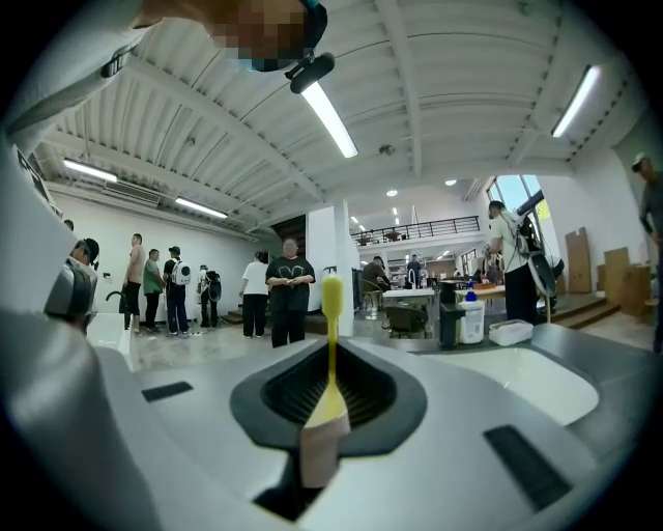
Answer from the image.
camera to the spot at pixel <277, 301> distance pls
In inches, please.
54.0 in
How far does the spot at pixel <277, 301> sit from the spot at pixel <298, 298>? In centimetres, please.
20.6 cm
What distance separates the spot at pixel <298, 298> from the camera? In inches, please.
54.5 in
